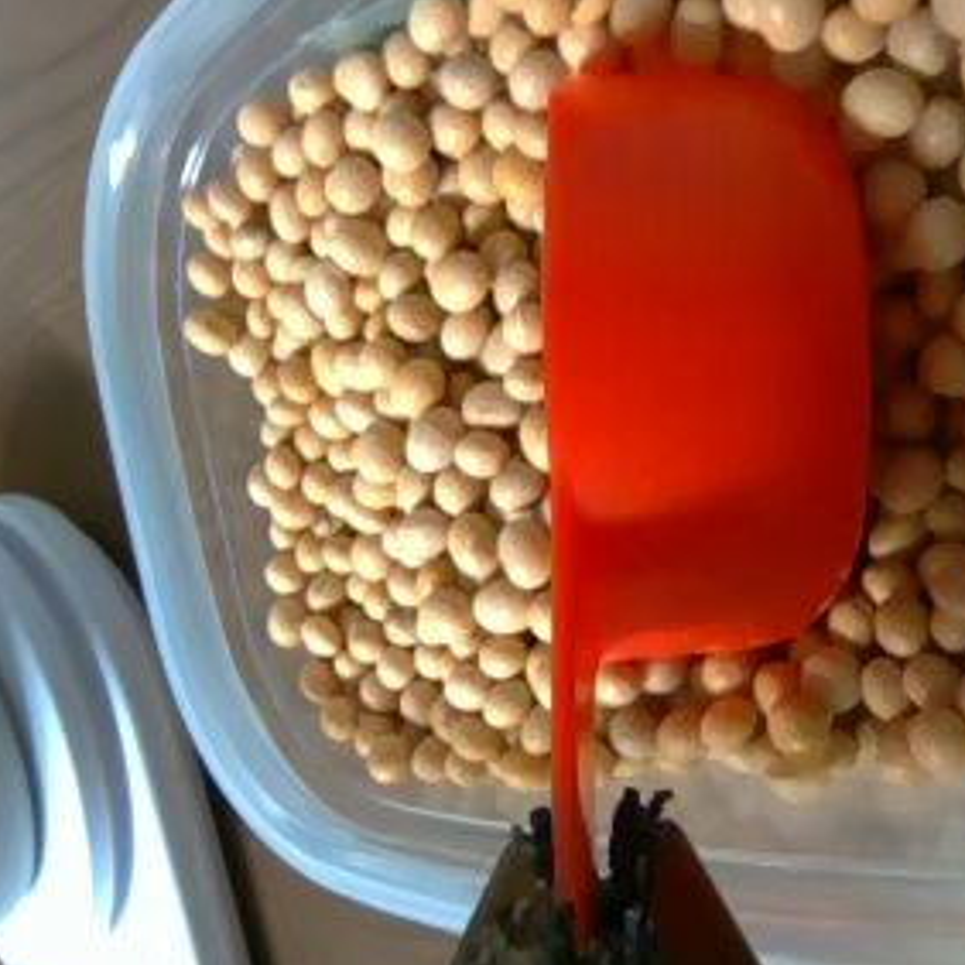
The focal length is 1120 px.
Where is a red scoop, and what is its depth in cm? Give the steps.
Position in the image: (703, 289)
Edge pixels: (552, 506), (864, 506)
Size in the image = 864 - 552 = 312 px
Physical size ~ 2.9 cm
Depth = focal length * physical size / size in the image = 1120 * 2.9 / 312 = 10.4 cm
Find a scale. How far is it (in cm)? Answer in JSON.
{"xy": [118, 939], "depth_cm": 32.1}
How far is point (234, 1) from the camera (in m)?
0.128
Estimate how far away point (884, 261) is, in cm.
10.5
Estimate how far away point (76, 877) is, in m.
0.300
